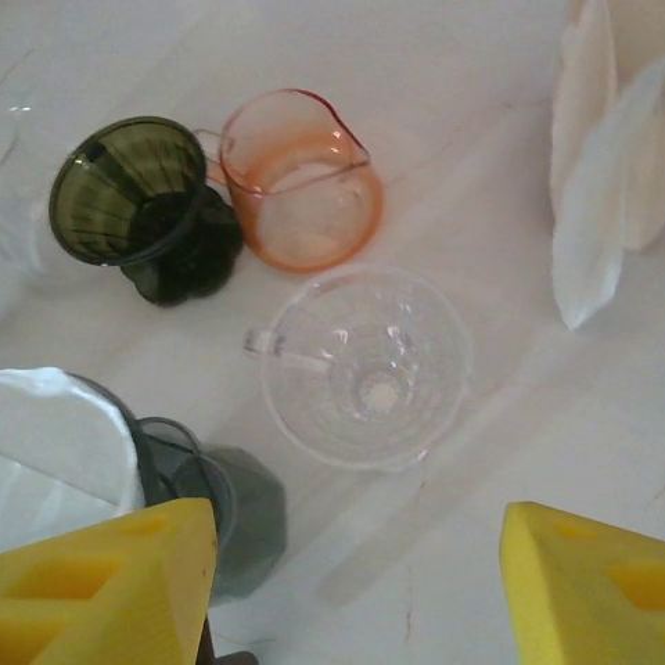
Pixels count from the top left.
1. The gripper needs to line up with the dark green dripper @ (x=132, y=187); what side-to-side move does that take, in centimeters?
14.9 cm to the left.
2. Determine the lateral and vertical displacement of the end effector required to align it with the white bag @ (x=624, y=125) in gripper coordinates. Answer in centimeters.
12.9 cm to the right, then 4.4 cm up.
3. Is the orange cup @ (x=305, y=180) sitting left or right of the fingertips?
Left.
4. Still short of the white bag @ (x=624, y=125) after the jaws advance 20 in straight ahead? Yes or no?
No.
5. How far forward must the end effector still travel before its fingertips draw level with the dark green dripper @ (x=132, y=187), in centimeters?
29.3 cm.
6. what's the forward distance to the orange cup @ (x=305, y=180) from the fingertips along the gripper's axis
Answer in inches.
13.7 in.
